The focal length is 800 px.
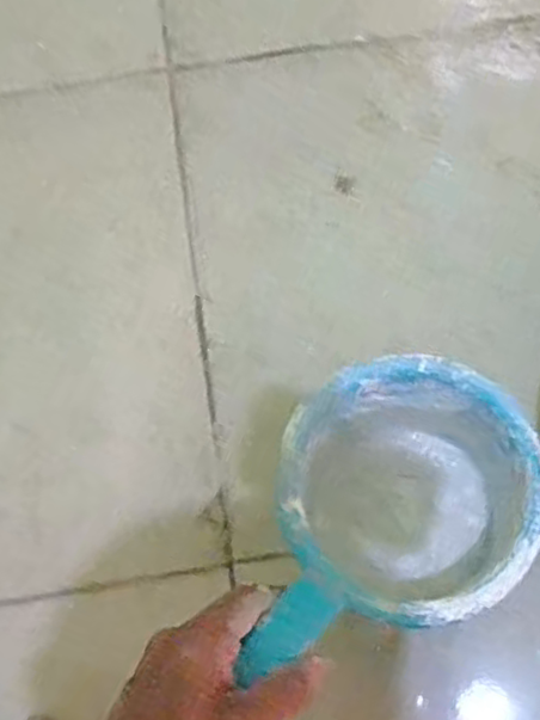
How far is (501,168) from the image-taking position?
2.120 ft

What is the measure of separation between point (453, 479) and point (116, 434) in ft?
0.890

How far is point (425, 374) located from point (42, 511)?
345mm

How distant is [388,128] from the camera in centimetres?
66.4

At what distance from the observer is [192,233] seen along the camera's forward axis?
0.664 metres

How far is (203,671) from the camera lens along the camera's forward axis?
36.8 cm

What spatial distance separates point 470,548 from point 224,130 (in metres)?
0.388

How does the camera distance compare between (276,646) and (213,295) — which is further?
(213,295)

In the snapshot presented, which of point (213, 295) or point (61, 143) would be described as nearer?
point (213, 295)

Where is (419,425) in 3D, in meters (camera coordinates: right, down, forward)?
(0.097, 0.043, 0.507)

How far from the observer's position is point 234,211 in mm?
661

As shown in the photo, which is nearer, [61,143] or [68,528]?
[68,528]

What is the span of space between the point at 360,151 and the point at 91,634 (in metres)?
0.425

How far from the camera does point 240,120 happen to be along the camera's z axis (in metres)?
0.681

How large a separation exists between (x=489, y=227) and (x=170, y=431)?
30.1 centimetres

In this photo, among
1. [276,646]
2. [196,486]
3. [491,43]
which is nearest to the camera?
[276,646]

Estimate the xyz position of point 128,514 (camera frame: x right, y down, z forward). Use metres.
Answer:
(-0.104, 0.118, 0.614)

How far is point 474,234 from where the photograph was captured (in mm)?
651

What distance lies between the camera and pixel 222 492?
596mm

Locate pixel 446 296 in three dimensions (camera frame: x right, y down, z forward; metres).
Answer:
(0.145, -0.050, 0.655)

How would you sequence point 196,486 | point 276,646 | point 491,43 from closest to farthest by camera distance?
point 276,646, point 196,486, point 491,43

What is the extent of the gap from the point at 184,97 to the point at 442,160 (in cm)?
21.1

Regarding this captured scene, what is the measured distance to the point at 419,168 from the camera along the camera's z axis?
0.651 m
